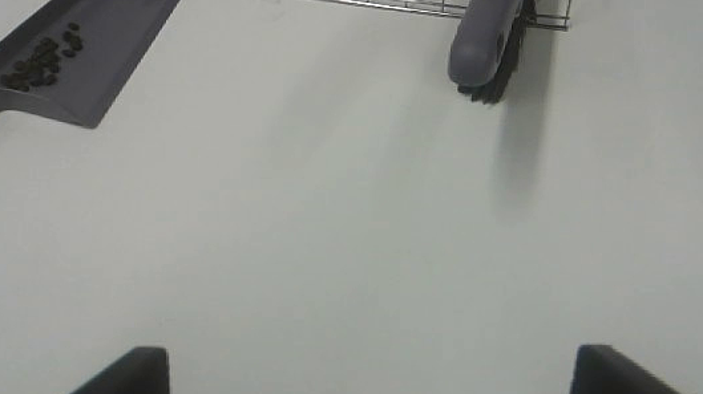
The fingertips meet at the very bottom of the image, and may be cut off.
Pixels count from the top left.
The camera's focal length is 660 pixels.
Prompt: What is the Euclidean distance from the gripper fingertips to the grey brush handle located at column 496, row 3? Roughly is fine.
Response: around 337 mm

